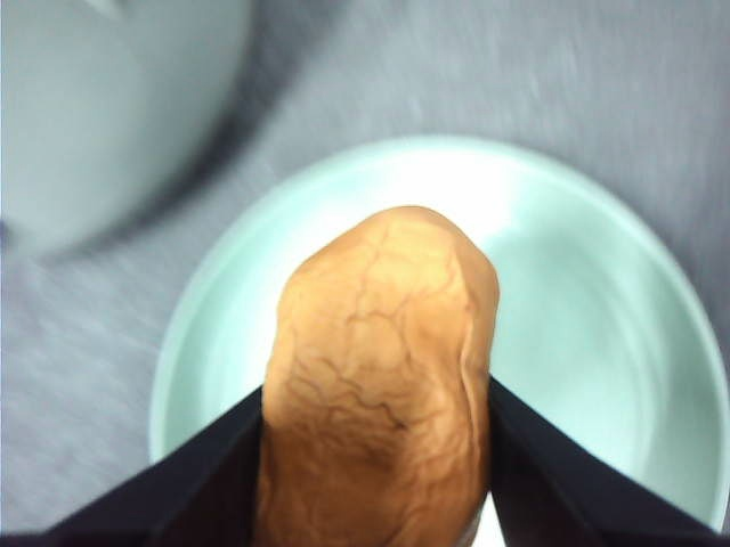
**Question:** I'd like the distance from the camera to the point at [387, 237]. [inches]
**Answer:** Looking through the camera, the point at [387, 237] is about 4.2 inches away.

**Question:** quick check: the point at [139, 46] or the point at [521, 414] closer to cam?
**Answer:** For the point at [139, 46] versus the point at [521, 414], closer to the camera is the point at [521, 414].

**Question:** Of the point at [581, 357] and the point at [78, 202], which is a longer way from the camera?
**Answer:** Of the two, the point at [581, 357] and the point at [78, 202], the farther is the point at [78, 202].

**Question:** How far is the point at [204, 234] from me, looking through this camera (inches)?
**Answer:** The distance from the camera to the point at [204, 234] is 10.2 inches.

